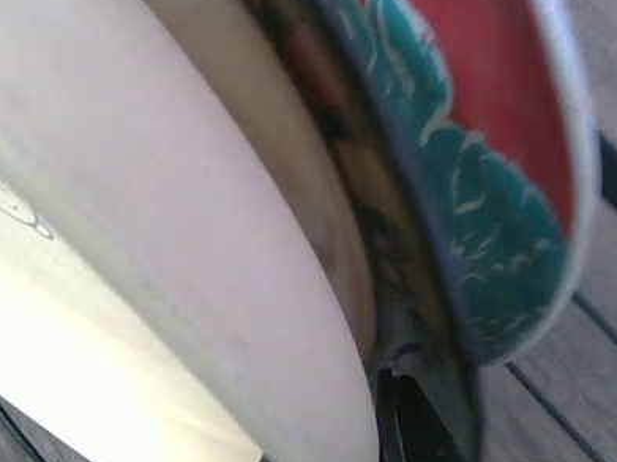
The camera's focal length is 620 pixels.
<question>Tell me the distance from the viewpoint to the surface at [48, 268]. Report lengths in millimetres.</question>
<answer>approx. 163 millimetres</answer>
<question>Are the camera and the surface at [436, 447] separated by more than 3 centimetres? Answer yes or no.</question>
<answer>yes</answer>
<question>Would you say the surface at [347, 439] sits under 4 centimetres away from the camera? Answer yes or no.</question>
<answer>no</answer>
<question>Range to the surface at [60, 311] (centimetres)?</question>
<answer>approx. 17.3 centimetres</answer>
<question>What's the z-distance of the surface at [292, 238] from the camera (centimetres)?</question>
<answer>approx. 7.2 centimetres</answer>
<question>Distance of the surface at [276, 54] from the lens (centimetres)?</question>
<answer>approx. 14.8 centimetres</answer>
